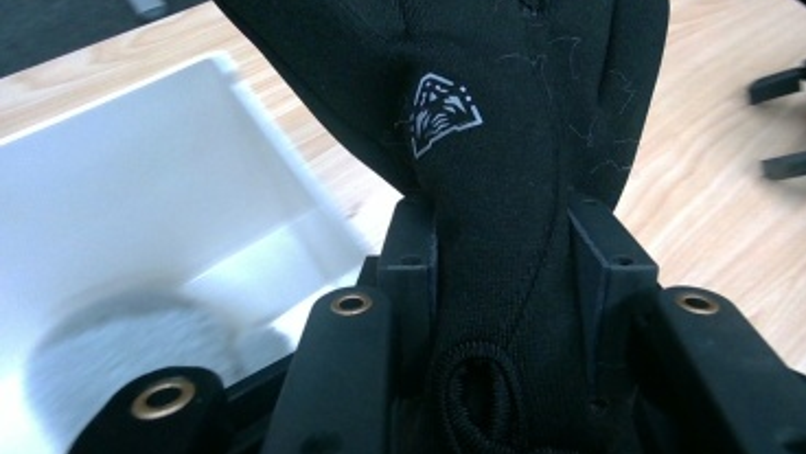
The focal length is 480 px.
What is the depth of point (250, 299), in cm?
29.1
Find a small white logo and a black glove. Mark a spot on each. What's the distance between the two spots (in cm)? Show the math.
Small white logo: pixel (445, 112), depth ≈ 10.1 cm
Black glove: pixel (476, 80), depth ≈ 10.2 cm
Gap in the image plane ≈ 1.0 cm
Depth gap = 10.2 − 10.1 = 0.1 cm
Distance = √(gap in the image plane² + depth gap²) = √(1.0² + 0.1²) = 1.0 cm
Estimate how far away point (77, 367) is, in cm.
25.6
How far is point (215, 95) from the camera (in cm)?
21.1
